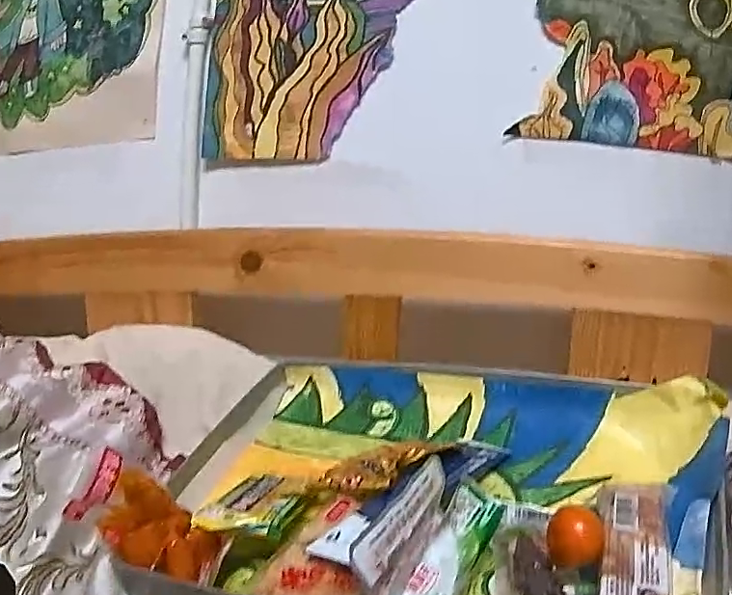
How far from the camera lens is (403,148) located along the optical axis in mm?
648

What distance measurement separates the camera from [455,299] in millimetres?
584

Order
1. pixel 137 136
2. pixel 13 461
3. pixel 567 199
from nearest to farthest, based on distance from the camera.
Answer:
pixel 13 461, pixel 567 199, pixel 137 136

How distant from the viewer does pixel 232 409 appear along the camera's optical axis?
21.51 inches

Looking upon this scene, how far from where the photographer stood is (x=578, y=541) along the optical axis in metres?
0.347

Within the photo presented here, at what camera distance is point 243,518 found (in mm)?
405

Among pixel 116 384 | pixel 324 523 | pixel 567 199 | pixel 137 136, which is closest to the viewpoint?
pixel 324 523

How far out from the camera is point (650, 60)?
1.931ft

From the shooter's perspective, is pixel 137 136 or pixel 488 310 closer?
pixel 488 310

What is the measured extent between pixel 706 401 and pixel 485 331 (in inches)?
7.80

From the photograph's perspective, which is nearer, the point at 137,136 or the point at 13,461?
the point at 13,461

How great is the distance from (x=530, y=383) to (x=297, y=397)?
0.193 m

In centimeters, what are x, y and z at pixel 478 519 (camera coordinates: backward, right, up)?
(-37.6, 6.0, -12.0)

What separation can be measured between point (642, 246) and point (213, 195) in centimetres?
39.7

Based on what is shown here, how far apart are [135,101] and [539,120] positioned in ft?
1.293

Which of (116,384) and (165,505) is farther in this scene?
(116,384)

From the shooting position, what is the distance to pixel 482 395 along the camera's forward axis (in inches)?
21.24

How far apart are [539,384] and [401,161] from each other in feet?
0.811

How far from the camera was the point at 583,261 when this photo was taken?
1.824 ft

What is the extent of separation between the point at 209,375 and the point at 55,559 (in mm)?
213

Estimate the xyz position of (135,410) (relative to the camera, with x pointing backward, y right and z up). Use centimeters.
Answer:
(-55.5, -18.6, -8.3)

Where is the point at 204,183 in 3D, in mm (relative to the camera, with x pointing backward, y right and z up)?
(-692, -158, 114)

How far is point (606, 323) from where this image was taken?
0.559 meters
